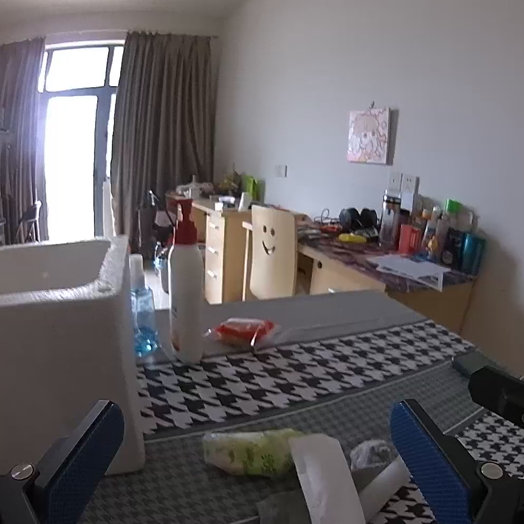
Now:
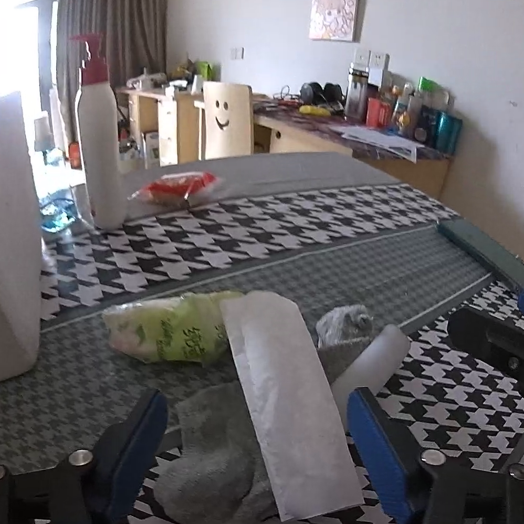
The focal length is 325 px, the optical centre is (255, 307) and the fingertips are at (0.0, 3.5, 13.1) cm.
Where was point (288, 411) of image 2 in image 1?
[334, 505]
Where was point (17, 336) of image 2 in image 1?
[139, 448]
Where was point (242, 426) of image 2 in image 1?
[299, 517]
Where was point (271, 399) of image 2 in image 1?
[324, 499]
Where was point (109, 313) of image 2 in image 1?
[208, 439]
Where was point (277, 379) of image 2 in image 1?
[327, 488]
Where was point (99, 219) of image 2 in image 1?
[182, 355]
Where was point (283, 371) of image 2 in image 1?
[331, 484]
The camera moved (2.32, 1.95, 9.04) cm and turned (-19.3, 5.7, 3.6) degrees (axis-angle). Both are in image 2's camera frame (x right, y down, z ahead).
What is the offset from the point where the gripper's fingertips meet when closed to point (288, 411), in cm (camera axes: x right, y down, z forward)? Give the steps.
In image 1: (334, 505)
Lens distortion: too large to triangulate
Estimated depth ≈ 11.5 cm
Right of the camera = (x − centre x) × depth ÷ focal length = (288 − 255) × 11.5 ÷ 325 = 1.2 cm
Down from the camera = (y − centre y) × depth ÷ focal length = (411 − 307) × 11.5 ÷ 325 = 3.7 cm
Offset = (right, down, depth) − fingertips = (1.2, 3.7, 11.5) − (0.0, 3.5, 13.1) = (1.2, 0.2, -1.6) cm
Between the fingers? yes
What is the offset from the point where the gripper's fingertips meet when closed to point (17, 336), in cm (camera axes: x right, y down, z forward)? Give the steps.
In image 1: (139, 448)
Lens distortion: too large to triangulate
Estimated depth ≈ 14.0 cm
Right of the camera ≈ -12.9 cm
Down from the camera ≈ 1.6 cm
Offset = (right, down, depth) − fingertips = (-12.9, 1.6, 14.0) − (0.0, 3.5, 13.1) = (-12.9, -1.9, 0.9) cm
Between the fingers? no
